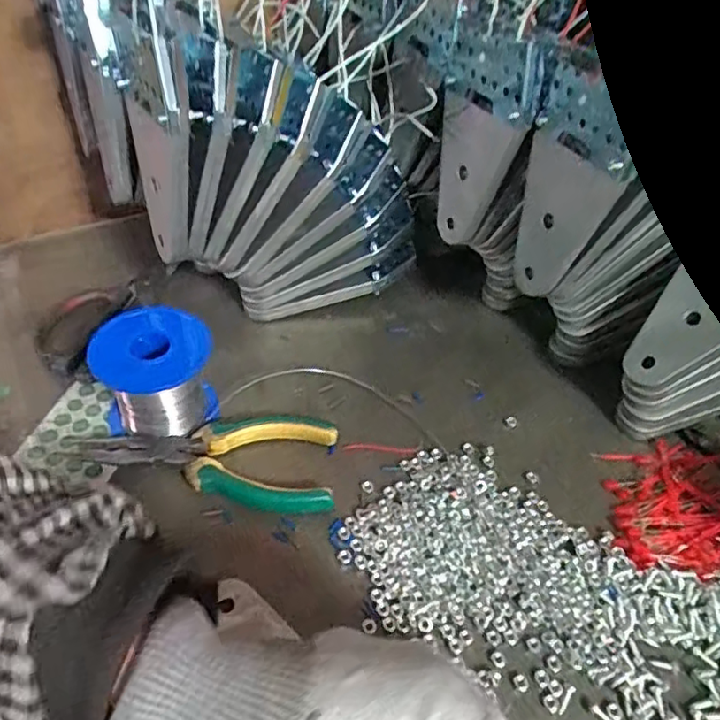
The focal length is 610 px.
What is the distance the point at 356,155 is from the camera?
0.39m

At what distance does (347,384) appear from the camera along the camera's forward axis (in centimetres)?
41.6

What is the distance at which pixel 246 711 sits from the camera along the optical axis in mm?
177

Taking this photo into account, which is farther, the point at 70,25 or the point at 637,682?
the point at 70,25

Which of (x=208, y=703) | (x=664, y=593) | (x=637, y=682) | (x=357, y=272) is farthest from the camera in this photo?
(x=357, y=272)

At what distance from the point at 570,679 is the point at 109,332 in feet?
1.00

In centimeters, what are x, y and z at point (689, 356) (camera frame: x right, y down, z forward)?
(19.8, -0.2, 37.0)

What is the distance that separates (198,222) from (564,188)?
213 mm

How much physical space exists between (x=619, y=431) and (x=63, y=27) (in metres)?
0.44

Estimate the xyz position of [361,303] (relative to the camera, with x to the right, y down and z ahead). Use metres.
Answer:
(0.001, -0.043, 0.473)

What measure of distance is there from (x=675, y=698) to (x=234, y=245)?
0.34 m

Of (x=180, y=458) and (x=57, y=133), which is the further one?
(x=57, y=133)

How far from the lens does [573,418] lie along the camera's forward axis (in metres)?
0.43

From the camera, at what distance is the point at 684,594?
33.4cm

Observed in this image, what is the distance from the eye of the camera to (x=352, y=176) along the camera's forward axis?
1.282 feet

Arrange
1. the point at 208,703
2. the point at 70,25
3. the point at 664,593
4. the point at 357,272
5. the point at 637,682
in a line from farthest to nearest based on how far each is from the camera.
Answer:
the point at 357,272
the point at 70,25
the point at 664,593
the point at 637,682
the point at 208,703

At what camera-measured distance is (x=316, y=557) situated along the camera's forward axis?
334 mm

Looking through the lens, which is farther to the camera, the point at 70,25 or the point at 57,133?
the point at 57,133

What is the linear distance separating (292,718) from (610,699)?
0.20m

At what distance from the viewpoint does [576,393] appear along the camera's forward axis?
0.45m

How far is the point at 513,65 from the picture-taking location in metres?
0.34

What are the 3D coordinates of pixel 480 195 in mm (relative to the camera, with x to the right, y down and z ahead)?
(77, -105, 392)

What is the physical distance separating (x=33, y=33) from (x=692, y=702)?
55.9cm
